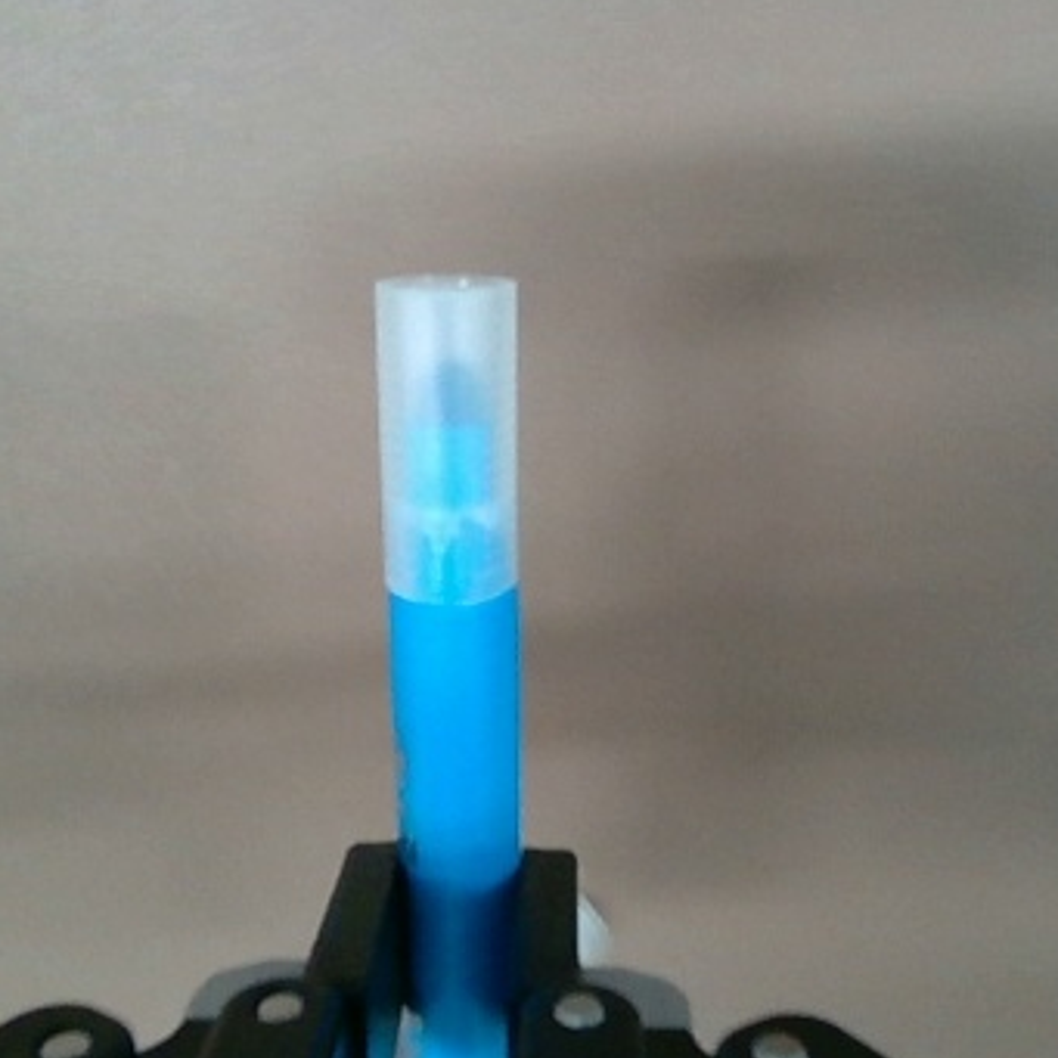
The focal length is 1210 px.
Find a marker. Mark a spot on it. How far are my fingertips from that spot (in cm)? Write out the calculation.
Where the fingertips would meet: pixel (468, 922), depth ~ 16.4 cm
Marker: pixel (448, 327), depth ~ 12.4 cm
Forward = object depth - fingertip depth = 12.4 - 16.4 = -4.0 cm
Right of the fingertips ~ 0.1 cm
Down from the fingertips ~ -7.6 cm
Distance = sqrt(forward**2 + right**2 + down**2) = sqrt((-4.0)**2 + 0.1**2 + (-7.6)**2) = 8.6 cm
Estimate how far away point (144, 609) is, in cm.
23.9
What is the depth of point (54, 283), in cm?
21.8
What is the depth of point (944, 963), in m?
0.262
